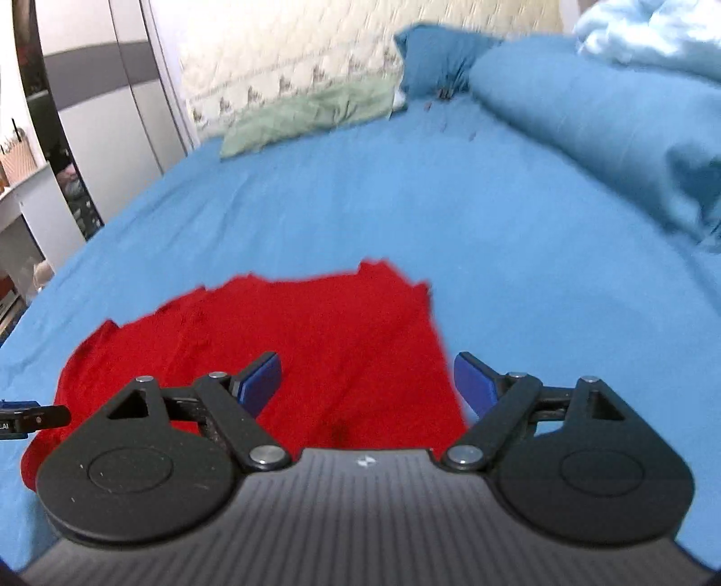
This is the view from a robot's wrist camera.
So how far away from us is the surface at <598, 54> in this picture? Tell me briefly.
It's 37.6 centimetres away.
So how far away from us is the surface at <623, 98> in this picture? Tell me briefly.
It's 27.3 centimetres away.
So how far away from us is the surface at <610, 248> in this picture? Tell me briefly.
It's 25.6 centimetres away.
